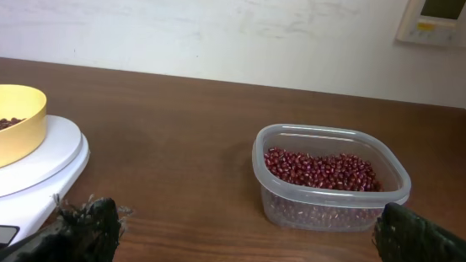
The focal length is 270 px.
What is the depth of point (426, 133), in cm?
52.8
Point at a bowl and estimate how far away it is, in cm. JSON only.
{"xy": [13, 101], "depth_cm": 32.0}
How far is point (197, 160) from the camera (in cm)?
37.7
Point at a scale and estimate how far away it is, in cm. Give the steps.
Location: (22, 184)
Endpoints: (7, 165), (50, 213)
Size in the image = sqrt((50 - 7)^2 + (213 - 165)^2) = 64 px
Actual size: about 6.4 cm
Depth = focal length * actual size / size in the image = 270 * 6.4 / 64 = 27.0 cm
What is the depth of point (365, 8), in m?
0.553
